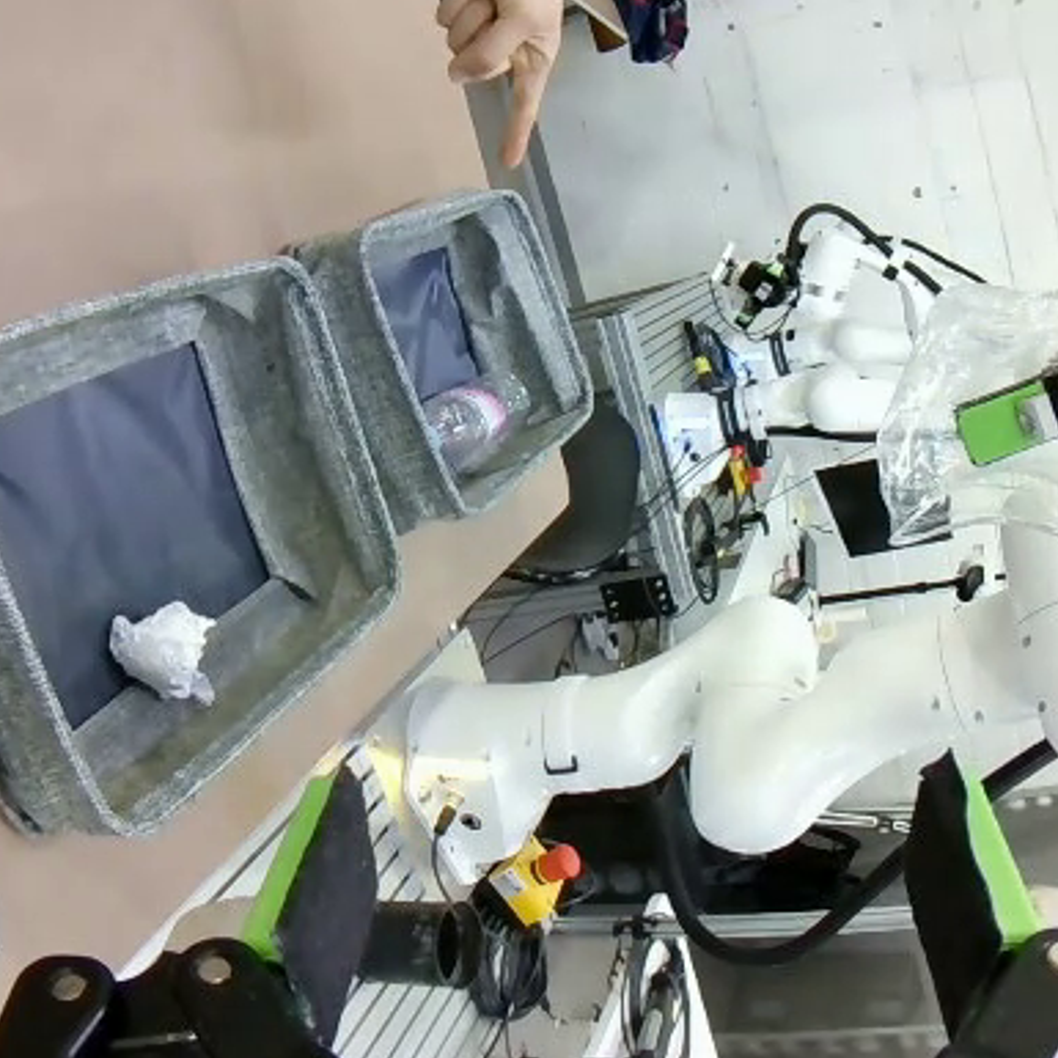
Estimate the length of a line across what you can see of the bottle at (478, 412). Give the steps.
Physical span ≈ 5.9 cm
Edge pixels: (465, 385), (497, 449)
Apparent span = √((497 − 465)² + (449 − 385)²) = 72 px
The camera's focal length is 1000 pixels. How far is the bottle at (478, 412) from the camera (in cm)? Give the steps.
Distance from the camera = focal length × physical span ÷ apparent span = 1000 × 5.9 ÷ 72 = 81.9 cm
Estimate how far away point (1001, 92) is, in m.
2.937
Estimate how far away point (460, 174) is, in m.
0.942
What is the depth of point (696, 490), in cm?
210.8
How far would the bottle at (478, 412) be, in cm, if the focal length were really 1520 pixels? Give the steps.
Distance from the camera = focal length × physical span ÷ apparent span = 1520 × 5.9 ÷ 72 = 124.6 cm
